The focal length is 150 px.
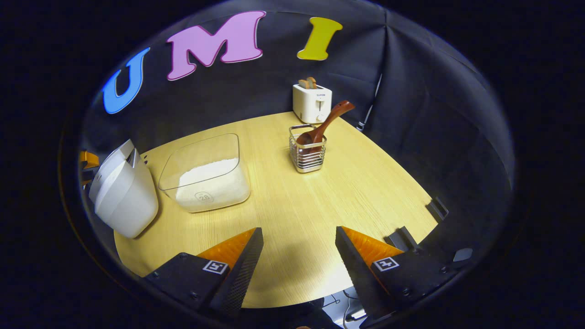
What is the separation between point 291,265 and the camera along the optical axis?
0.20 m

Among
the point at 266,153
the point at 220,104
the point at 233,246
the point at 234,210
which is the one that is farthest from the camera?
the point at 220,104

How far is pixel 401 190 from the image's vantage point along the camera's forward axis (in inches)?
11.81

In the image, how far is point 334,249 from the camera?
0.702ft

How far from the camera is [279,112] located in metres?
0.68

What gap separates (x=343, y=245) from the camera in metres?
0.11

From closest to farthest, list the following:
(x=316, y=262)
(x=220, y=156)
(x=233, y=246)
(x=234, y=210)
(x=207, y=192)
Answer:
1. (x=233, y=246)
2. (x=316, y=262)
3. (x=207, y=192)
4. (x=234, y=210)
5. (x=220, y=156)

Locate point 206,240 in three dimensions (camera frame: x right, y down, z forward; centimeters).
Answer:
(-17.2, 16.2, 22.3)

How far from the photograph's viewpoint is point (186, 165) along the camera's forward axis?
339 millimetres

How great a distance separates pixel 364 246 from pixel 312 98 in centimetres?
54.0

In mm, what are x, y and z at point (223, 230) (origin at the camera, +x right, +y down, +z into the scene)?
(-139, 140, 244)

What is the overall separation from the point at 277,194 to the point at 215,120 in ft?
1.67

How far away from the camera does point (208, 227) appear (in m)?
0.25

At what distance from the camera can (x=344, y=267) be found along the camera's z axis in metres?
0.18

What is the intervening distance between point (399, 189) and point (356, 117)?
0.60 metres

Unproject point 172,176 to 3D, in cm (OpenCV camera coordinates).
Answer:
(-29.6, 2.2, 27.3)

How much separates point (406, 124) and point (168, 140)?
114.1 centimetres

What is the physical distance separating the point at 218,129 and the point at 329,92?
1.659 feet

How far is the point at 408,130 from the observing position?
1.701 ft

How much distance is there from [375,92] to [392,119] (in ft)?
0.62

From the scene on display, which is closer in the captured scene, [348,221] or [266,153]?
[348,221]

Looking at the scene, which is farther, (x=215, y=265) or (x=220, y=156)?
(x=220, y=156)

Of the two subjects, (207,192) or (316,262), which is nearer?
(316,262)
